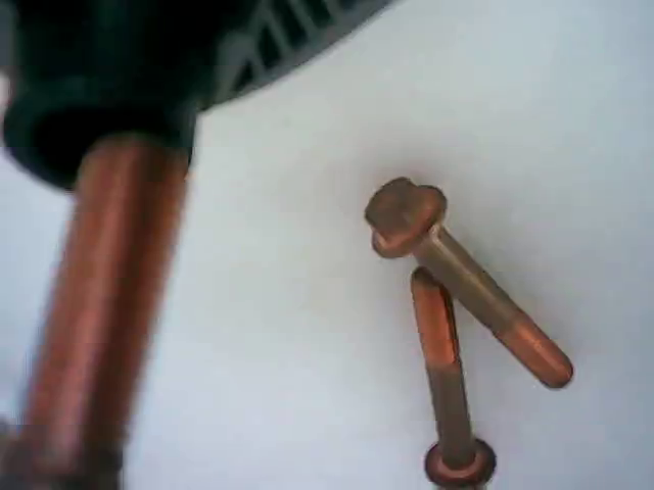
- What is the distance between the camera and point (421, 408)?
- Around 18.9 centimeters
